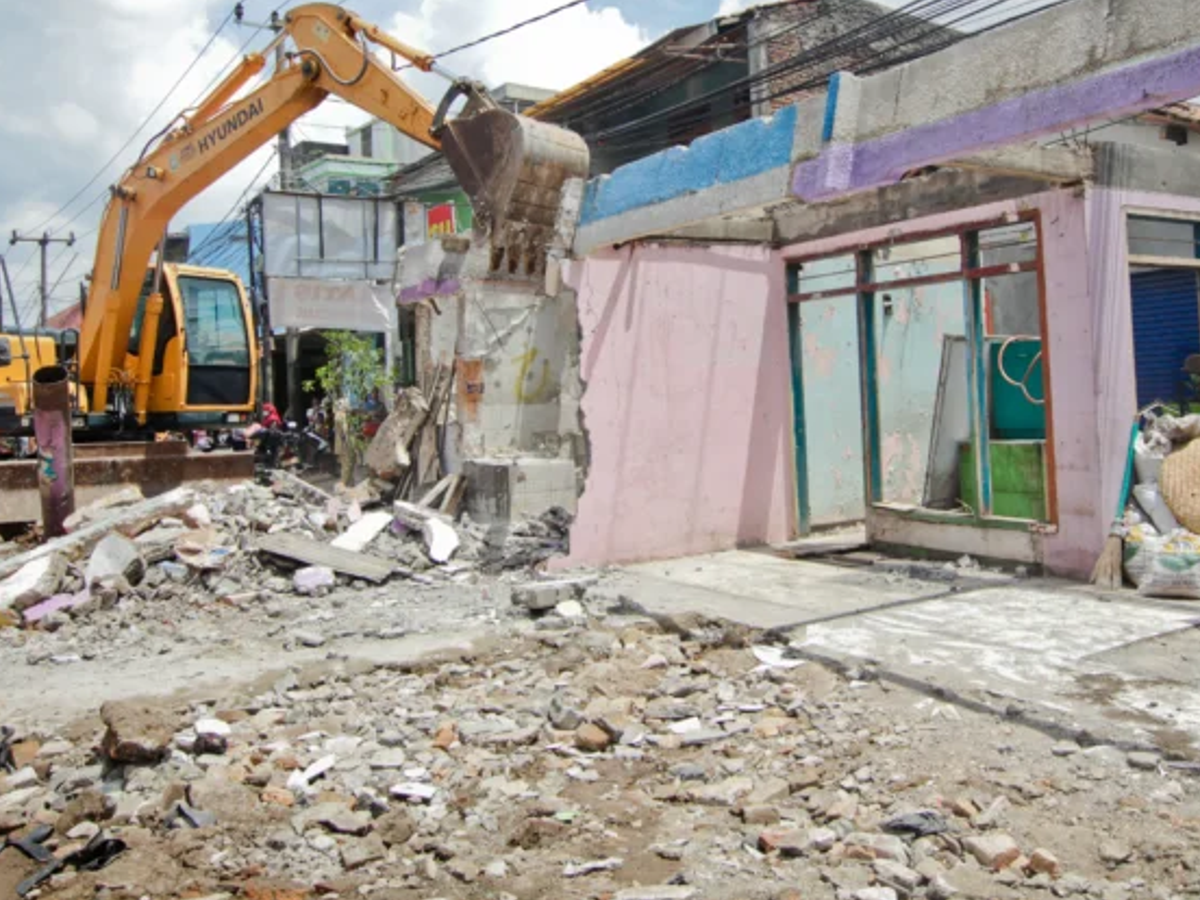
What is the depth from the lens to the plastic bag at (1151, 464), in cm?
732.2
